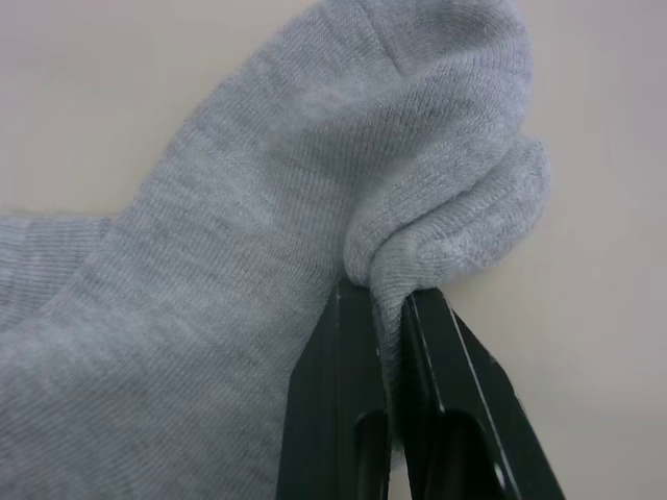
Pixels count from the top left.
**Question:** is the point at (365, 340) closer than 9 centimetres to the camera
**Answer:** Yes.

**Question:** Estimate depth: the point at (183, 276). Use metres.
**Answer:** Approx. 0.085 metres.

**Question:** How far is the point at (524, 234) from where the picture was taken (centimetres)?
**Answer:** Approx. 8.4 centimetres.

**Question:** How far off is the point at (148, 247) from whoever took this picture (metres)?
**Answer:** Approx. 0.084 metres.

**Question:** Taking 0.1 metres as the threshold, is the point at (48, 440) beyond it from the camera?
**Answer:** No.

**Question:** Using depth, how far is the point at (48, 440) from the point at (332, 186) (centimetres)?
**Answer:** Approx. 7.2 centimetres.

